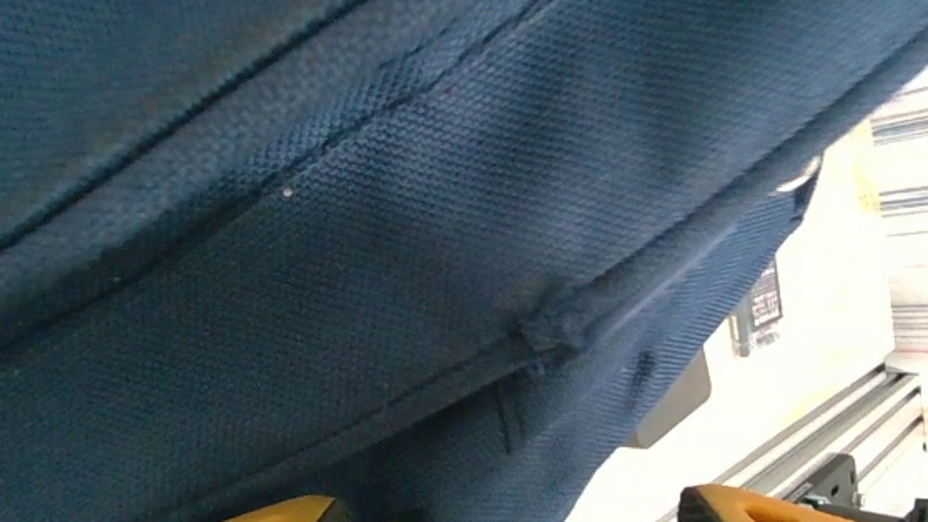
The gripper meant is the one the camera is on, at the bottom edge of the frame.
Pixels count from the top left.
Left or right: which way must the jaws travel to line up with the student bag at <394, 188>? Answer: left
